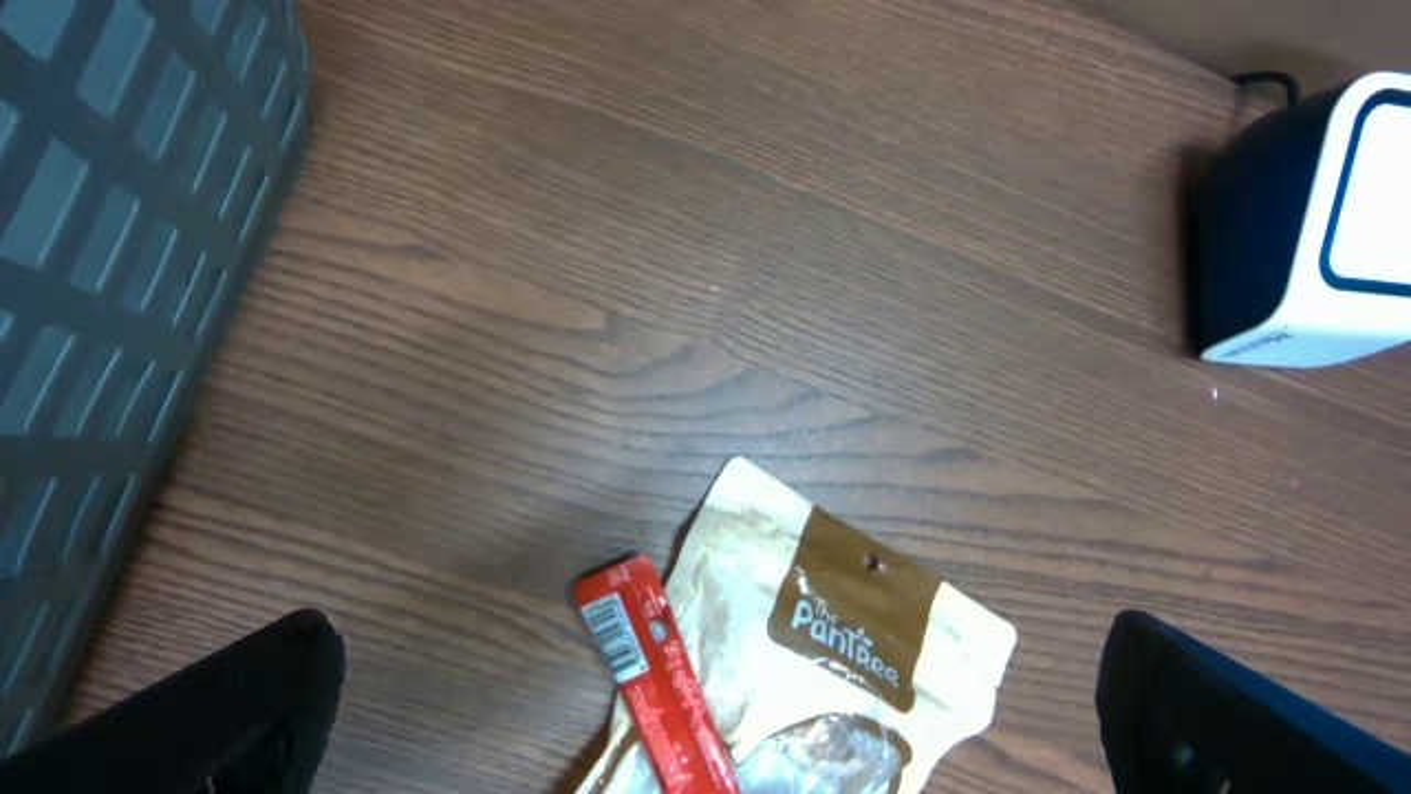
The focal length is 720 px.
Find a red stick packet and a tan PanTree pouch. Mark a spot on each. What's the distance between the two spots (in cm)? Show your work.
Red stick packet: at (620, 594), depth ≈ 28.2 cm
Tan PanTree pouch: at (849, 658), depth ≈ 28.7 cm
Difference in the image plane ≈ 9.5 cm
Depth difference = 28.7 - 28.2 = 0.5 cm
Straight-line distance = sqrt(difference in the image plane^2 + depth difference^2) = sqrt(9.5^2 + 0.5^2) = 9.5 cm
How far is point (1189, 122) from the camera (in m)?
0.39
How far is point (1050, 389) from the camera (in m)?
0.35
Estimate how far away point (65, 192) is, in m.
0.15
